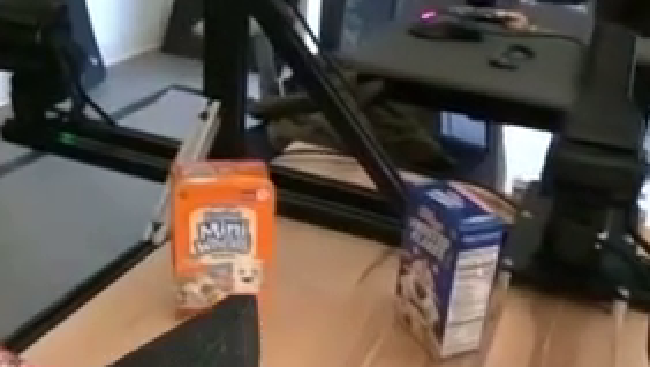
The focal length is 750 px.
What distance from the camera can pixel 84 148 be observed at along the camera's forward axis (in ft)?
2.86

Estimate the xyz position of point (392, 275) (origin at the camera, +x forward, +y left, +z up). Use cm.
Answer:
(69.5, -6.5, -8.6)

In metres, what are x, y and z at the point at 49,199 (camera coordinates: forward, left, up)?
(2.491, 0.879, -0.053)

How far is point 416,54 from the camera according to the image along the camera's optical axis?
1.15m

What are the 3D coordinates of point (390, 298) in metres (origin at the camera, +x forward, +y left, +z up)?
(0.659, -0.060, -0.102)

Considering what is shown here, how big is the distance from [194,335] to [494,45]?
1190 millimetres

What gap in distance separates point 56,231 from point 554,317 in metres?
1.94

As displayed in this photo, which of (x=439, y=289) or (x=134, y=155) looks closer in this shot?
(x=439, y=289)

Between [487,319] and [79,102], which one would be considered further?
[79,102]

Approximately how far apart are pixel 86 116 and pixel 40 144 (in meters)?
0.06

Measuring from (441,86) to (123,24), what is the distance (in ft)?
10.12

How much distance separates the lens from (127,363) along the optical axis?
85mm

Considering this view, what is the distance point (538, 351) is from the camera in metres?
0.60

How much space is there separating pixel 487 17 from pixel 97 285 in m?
0.95

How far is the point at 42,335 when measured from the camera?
58.4cm

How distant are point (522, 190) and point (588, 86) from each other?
222 millimetres

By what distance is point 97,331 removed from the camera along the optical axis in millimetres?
593

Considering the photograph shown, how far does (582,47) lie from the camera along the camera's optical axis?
1.26m

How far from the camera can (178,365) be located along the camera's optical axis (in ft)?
0.27

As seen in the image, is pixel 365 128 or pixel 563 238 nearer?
pixel 563 238

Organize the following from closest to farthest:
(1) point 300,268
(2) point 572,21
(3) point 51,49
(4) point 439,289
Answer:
(4) point 439,289 → (1) point 300,268 → (3) point 51,49 → (2) point 572,21

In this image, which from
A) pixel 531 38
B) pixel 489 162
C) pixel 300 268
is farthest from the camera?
pixel 489 162

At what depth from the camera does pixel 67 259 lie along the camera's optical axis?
2.18 metres
